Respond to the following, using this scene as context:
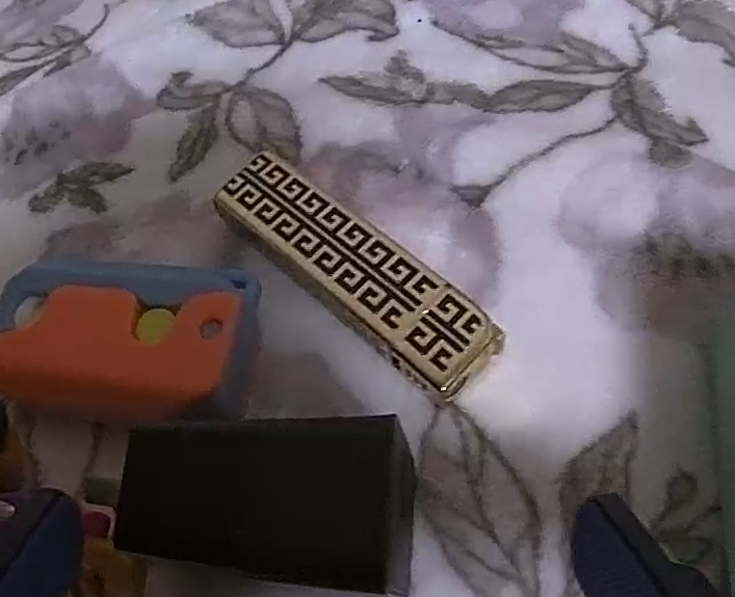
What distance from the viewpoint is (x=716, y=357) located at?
13.3 cm

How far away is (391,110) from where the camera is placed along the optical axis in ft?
0.600

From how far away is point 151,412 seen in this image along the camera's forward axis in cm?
13.4

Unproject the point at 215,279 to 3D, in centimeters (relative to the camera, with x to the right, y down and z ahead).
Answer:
(-3.5, -0.4, 14.6)

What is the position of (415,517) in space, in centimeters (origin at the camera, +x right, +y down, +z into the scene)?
(1.1, 4.7, 13.3)

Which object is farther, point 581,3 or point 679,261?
point 581,3

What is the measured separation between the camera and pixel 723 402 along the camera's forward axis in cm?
12.6

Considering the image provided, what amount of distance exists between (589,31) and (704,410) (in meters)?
0.126

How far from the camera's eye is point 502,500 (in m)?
0.132

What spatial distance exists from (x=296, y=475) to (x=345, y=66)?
13.8cm

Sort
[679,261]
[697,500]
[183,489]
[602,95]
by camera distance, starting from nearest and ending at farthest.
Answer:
1. [183,489]
2. [697,500]
3. [679,261]
4. [602,95]

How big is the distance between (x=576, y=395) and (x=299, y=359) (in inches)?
2.59

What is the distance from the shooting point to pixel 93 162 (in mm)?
191

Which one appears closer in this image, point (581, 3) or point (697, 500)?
point (697, 500)

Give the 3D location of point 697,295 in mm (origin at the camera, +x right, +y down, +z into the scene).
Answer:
(84, -1, 148)

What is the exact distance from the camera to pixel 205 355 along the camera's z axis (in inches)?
5.24

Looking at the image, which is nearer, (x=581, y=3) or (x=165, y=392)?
(x=165, y=392)

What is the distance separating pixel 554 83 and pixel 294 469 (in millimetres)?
141

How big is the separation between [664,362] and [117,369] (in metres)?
0.127

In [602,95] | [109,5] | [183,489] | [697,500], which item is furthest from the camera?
[109,5]

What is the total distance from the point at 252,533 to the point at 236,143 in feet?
0.403

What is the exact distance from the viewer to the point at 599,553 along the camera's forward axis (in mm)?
98

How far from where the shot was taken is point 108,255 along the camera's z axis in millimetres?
173
